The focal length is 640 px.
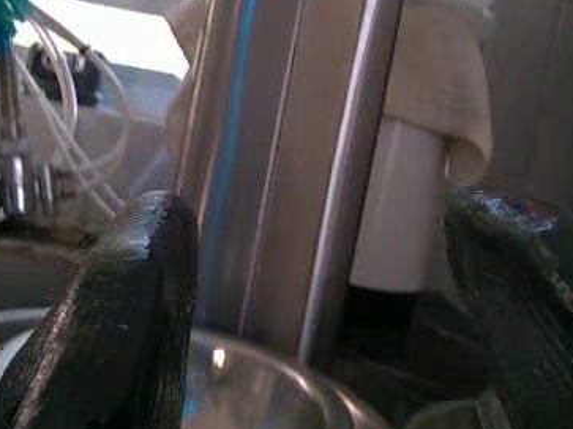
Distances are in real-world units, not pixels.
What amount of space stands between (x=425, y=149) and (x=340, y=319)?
0.210 m

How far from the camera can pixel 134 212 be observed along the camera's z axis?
85 millimetres

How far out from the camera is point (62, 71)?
613 millimetres

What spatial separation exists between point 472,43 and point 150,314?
1.683ft

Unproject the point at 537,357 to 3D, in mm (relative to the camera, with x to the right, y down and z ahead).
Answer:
(28, 16, 74)

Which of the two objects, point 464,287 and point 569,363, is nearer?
point 569,363

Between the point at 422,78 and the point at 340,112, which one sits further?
the point at 422,78

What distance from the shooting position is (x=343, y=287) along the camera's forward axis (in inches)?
14.53

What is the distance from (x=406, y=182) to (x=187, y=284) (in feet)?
1.503

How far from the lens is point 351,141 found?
0.350m

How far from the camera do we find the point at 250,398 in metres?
0.258

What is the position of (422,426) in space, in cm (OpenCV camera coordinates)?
(5.4, 8.4, 26.1)

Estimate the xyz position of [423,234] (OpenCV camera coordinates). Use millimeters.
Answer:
(118, 16, 553)

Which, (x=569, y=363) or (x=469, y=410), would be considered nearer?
(x=569, y=363)

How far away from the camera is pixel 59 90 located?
0.630m

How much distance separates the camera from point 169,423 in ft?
0.227

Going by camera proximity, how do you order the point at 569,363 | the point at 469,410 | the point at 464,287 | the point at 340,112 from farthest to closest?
the point at 340,112 > the point at 469,410 > the point at 464,287 > the point at 569,363

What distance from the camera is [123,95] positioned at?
656 millimetres

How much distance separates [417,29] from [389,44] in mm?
181

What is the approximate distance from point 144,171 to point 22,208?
0.576 ft

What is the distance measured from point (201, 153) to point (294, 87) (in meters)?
0.065

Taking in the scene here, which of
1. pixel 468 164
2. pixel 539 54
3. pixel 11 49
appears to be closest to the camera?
pixel 11 49

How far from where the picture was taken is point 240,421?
0.250 meters
